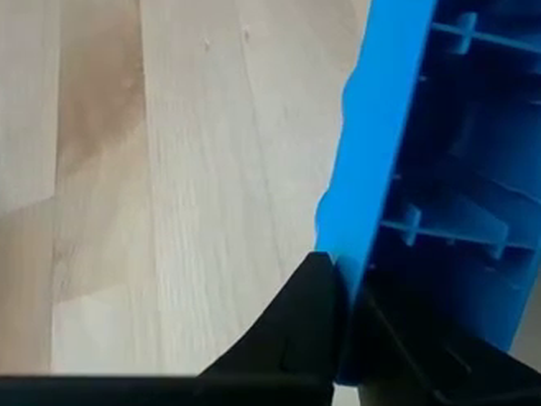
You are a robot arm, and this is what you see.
(1) Please tell me the depth of the surface at (36,339) as seen from the camera. Use inches. Digits only.
Solution: 8
(2) Is the surface at (504,373) nearer the camera than the surface at (411,209) is? True or false?
Solution: true
(3) Say the depth of the surface at (250,153). Use inches. Digits only.
Solution: 8
(4) Is the distance from the camera to the surface at (436,257) greater than the distance to the surface at (115,55)? True or false?
Solution: false
